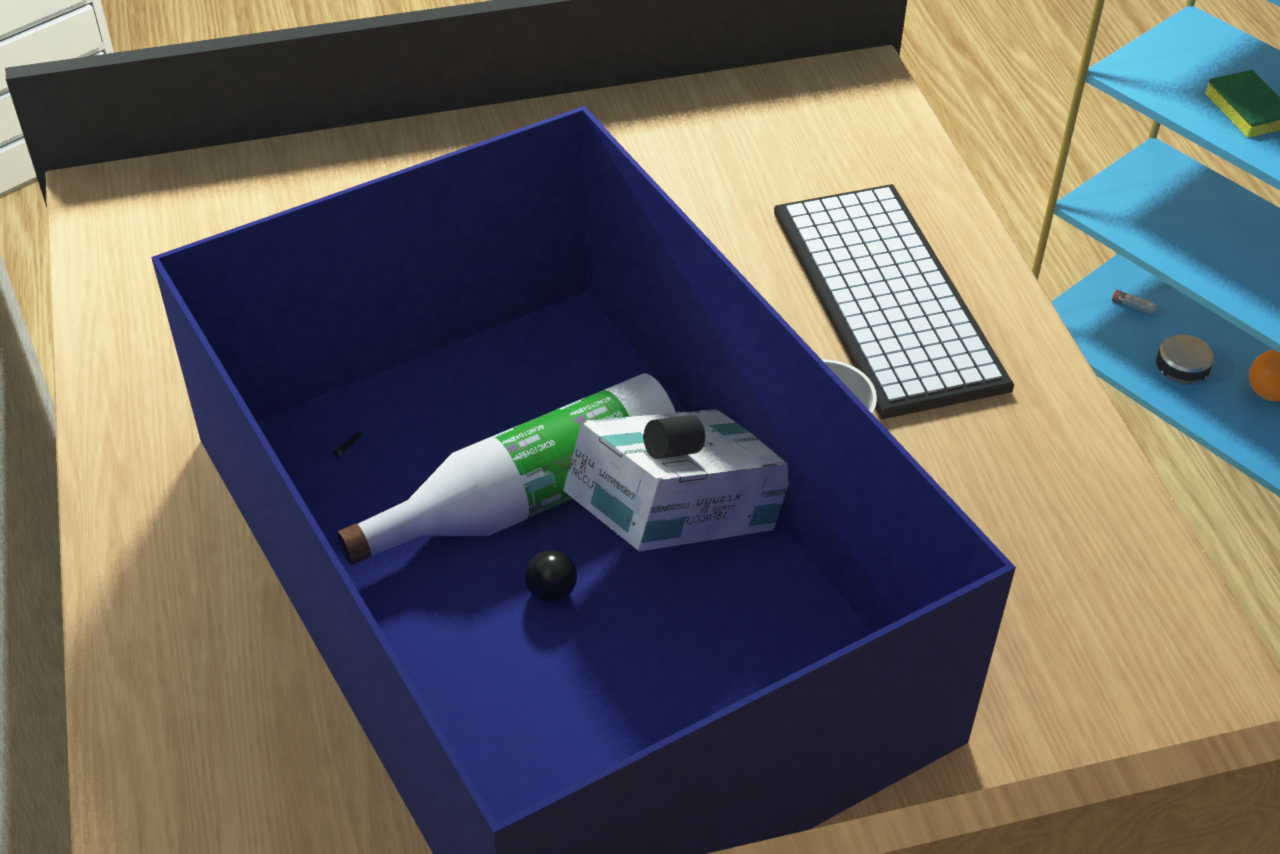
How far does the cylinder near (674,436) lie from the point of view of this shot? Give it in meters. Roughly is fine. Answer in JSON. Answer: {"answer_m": 1.3}
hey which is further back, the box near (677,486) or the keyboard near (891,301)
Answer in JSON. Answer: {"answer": "keyboard"}
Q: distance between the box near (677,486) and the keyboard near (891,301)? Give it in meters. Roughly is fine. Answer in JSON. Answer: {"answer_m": 0.4}
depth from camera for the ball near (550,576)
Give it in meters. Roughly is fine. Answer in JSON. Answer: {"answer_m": 1.4}
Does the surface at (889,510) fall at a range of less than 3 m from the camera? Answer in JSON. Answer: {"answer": true}
